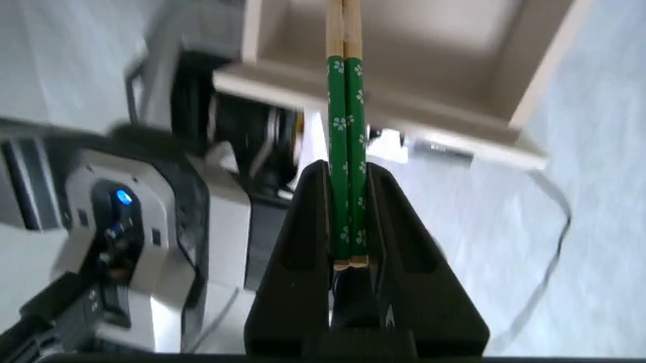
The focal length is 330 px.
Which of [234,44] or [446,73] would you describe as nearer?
[446,73]

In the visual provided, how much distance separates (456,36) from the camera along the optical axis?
0.479 metres

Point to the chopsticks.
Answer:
(344, 131)

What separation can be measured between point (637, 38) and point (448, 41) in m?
0.520

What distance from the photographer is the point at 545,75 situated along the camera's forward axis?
1.177ft

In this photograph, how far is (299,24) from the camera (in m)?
0.505

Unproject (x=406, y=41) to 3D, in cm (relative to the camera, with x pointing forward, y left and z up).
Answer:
(49.5, -12.9, 21.0)

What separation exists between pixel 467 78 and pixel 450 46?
0.055m

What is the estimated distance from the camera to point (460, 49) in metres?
0.486

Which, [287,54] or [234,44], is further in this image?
[234,44]

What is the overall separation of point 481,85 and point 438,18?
0.389ft

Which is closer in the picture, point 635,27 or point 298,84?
point 298,84

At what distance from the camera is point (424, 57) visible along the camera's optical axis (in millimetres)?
501

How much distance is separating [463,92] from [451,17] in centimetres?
10.9

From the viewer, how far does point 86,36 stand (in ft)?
3.095

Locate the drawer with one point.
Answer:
(525, 70)

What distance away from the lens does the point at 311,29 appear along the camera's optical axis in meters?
0.502

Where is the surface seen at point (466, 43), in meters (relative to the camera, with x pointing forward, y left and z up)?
(0.480, -0.214, 0.201)

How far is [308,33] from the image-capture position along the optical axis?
505mm
